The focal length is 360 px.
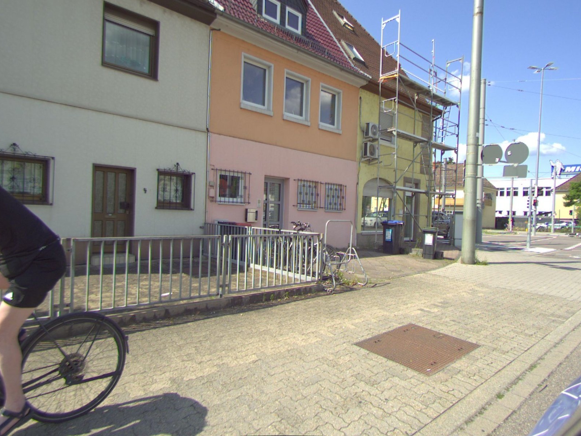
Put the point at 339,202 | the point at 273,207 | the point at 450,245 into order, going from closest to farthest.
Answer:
the point at 273,207, the point at 339,202, the point at 450,245

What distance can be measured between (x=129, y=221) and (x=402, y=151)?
1177cm

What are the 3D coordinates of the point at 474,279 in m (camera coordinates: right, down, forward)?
(3.98, 1.29, 7.91)

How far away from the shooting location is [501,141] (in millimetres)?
10057

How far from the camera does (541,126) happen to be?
31455 millimetres

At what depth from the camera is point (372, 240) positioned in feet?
46.8

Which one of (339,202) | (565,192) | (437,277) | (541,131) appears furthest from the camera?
(565,192)

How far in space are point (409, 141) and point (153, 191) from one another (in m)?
11.8

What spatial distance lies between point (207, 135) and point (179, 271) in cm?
377

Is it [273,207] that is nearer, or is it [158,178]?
[158,178]

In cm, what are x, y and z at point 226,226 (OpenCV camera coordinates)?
(-155, 20, 863)

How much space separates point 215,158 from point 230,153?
48cm

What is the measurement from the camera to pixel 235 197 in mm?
10277

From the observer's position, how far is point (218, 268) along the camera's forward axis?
25.6 ft

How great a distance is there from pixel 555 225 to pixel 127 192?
53.5 metres

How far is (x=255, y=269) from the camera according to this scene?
7.64 metres

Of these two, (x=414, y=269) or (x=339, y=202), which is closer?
(x=414, y=269)

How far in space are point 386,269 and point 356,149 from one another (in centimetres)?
628

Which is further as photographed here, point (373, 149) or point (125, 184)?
point (373, 149)

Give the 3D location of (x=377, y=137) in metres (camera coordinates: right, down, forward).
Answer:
(3.38, -2.99, 13.98)

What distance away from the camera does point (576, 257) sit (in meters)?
14.1

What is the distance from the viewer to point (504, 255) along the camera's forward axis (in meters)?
12.7

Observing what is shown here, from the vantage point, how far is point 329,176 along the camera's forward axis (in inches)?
499
